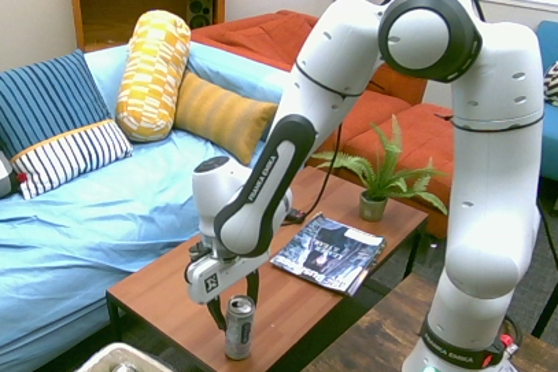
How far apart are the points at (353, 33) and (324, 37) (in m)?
0.040
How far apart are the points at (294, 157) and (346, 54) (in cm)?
15.6
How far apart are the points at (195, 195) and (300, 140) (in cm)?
26.0
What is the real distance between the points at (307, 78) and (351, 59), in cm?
6.7
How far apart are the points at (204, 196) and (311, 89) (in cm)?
27.9
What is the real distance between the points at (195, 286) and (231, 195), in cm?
18.2
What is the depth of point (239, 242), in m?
0.869
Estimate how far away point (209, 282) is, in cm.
102.0
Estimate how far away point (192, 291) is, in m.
1.019
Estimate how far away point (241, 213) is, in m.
0.855
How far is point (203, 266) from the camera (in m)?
1.004
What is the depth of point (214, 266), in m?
1.019
